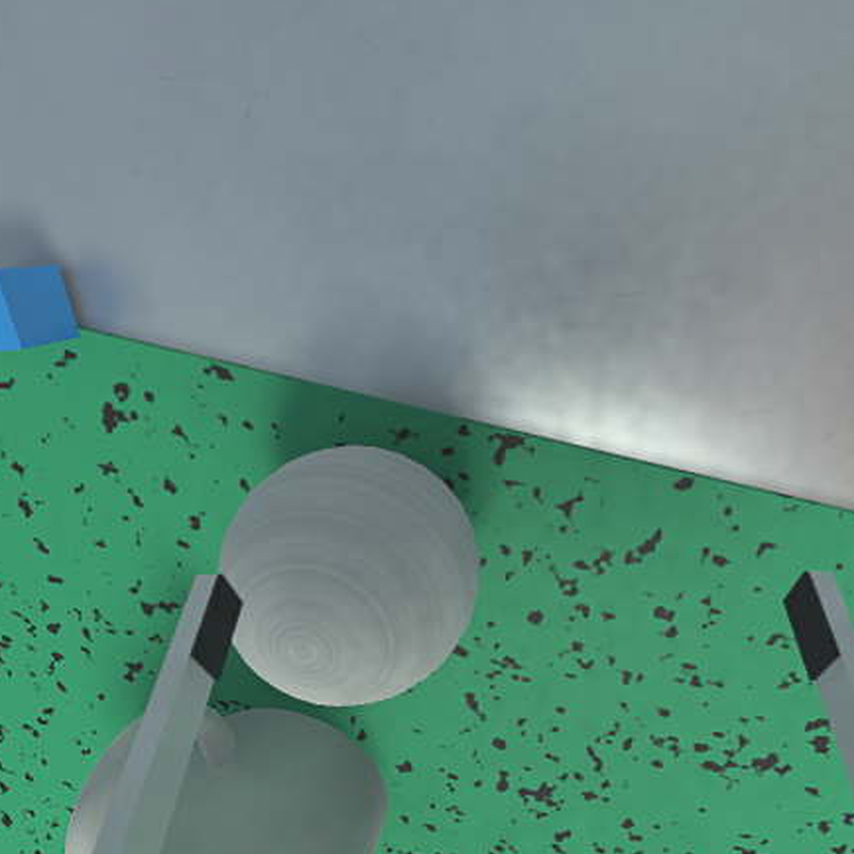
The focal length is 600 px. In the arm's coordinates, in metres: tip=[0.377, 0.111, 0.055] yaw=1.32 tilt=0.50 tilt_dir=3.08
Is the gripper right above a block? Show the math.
Block: at (4, 307)
Where the gripper would land: (531, 460)
Offset right in the picture ~ -0.138 m
Offset up in the picture ~ 0.047 m
Picture right, in the arm's axes = (cos(yaw), sin(yaw)) = (cos(1.32), sin(1.32)) = (0.248, 0.969)
Picture up, in the arm's axes = (-sin(yaw), cos(yaw)) = (-0.969, 0.248)
Move = offset right * picture right + offset up * picture up = -0.138 * (0.248, 0.969) + 0.047 * (-0.969, 0.248) = (-0.080, -0.122) m
Target = tip + move = (0.377, 0.111) + (-0.080, -0.122) = (0.297, -0.011) m
Length of the move = sqrt((-0.080)**2 + (-0.122)**2) = 0.146 m
Lined up (within 0.02 m)? 0.146 >= 0.02, so no
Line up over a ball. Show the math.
Ball: at (351, 575)
Where the gripper would land: (531, 460)
Offset right in the picture ~ -0.034 m
Offset up in the picture ~ -0.004 m
Picture right, in the arm's axes = (cos(yaw), sin(yaw)) = (cos(1.32), sin(1.32)) = (0.248, 0.969)
Picture up, in the arm's axes = (-sin(yaw), cos(yaw)) = (-0.969, 0.248)
Move = offset right * picture right + offset up * picture up = -0.034 * (0.248, 0.969) + (-0.004) * (-0.969, 0.248) = (-0.005, -0.034) m
Target = tip + move = (0.377, 0.111) + (-0.005, -0.034) = (0.372, 0.077) m
Length of the move = sqrt((-0.005)**2 + (-0.034)**2) = 0.034 m
Already lined up (within 0.02 m)? 0.034 >= 0.02, so no
